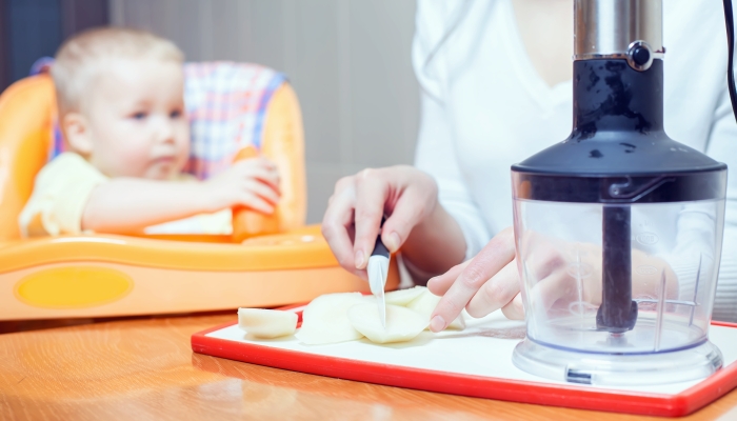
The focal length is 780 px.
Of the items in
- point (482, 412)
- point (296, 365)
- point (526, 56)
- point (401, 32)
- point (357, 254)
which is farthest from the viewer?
point (401, 32)

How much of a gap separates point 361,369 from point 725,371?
20 cm

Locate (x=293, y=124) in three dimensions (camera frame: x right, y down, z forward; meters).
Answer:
(-0.12, -0.13, 1.21)

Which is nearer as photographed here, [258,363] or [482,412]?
[482,412]

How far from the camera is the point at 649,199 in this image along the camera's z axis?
14.9 inches

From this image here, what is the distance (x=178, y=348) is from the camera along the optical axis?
0.56 meters

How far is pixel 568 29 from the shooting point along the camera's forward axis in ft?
2.76

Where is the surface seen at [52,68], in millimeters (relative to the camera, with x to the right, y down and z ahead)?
(-508, -227, 1245)

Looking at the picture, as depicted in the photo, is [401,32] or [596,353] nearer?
[596,353]

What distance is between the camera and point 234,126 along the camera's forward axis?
1.25m

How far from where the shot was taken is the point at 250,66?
4.31 ft

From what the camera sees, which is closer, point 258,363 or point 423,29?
point 258,363

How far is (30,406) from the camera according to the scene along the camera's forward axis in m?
0.44

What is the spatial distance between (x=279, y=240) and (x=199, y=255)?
135 mm

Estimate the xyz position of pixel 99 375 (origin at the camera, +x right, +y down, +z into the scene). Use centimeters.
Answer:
(-17, 10, 49)

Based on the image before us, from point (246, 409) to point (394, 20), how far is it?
45.2 inches

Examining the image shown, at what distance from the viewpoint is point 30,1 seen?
2.59 meters

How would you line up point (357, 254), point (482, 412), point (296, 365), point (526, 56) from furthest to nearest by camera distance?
point (526, 56), point (357, 254), point (296, 365), point (482, 412)

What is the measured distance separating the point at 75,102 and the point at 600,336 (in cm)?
100

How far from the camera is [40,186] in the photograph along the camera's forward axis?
3.63 feet

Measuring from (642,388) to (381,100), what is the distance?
1.18m

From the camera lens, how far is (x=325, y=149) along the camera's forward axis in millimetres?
1788

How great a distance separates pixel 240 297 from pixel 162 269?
0.07 meters
